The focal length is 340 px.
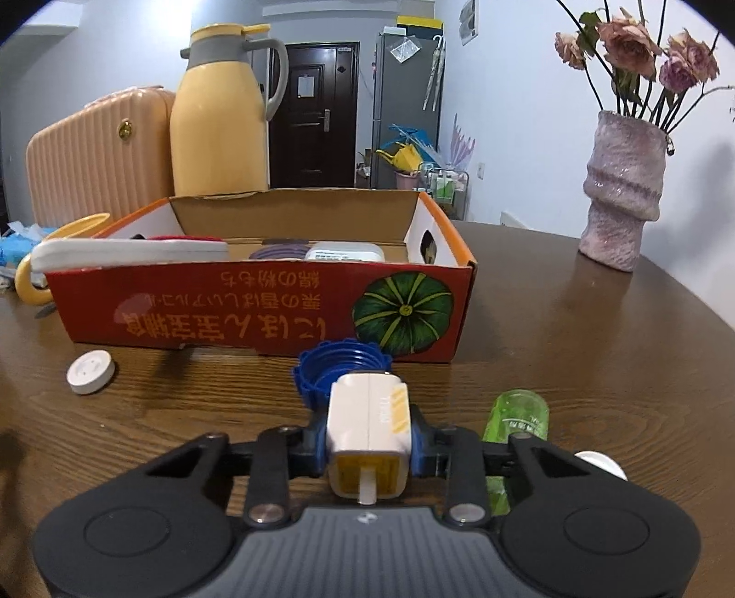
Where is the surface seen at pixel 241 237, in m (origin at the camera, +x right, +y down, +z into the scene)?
(-0.158, -0.118, 0.395)

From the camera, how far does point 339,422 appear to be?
0.380 ft

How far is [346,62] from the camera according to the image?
327.6 centimetres

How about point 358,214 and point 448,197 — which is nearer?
point 358,214

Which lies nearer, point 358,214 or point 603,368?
point 603,368

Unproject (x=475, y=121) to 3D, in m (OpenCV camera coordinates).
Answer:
(0.603, -1.195, 1.604)

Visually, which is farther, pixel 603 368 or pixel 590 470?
pixel 603 368

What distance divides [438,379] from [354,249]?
12.0cm

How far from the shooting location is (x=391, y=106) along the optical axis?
92.91 inches

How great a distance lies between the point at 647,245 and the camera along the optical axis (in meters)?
0.525

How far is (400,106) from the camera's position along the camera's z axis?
2365 mm

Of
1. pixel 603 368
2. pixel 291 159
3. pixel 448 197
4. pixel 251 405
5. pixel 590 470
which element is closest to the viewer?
pixel 590 470

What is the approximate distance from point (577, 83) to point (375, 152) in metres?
2.089

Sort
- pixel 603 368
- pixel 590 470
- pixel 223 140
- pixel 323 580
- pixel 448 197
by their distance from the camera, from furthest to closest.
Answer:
pixel 448 197, pixel 223 140, pixel 603 368, pixel 590 470, pixel 323 580

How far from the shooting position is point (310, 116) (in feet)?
12.037

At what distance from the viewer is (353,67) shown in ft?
10.859

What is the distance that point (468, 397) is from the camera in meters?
0.197

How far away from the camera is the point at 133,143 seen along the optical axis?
0.324 meters

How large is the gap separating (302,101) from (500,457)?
464.5 cm

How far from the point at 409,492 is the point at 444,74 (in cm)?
298.8

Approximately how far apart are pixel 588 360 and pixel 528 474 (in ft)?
0.699

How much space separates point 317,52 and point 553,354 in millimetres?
4676

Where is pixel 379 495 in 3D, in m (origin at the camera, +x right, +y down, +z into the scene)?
(0.004, 0.062, 0.120)
